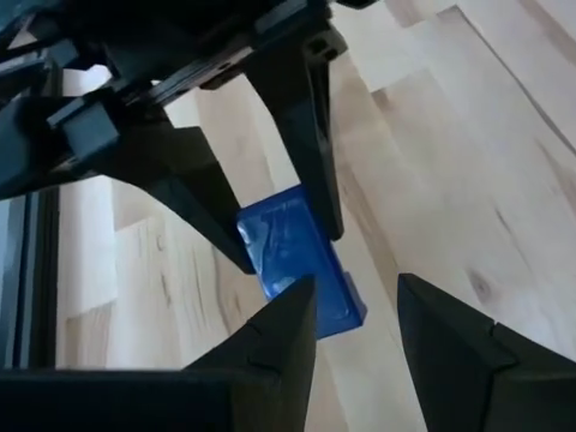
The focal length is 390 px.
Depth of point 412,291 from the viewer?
8.9 centimeters
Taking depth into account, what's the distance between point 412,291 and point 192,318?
19.4 centimeters
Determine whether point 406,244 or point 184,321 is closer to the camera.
point 406,244
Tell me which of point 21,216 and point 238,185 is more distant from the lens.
point 21,216
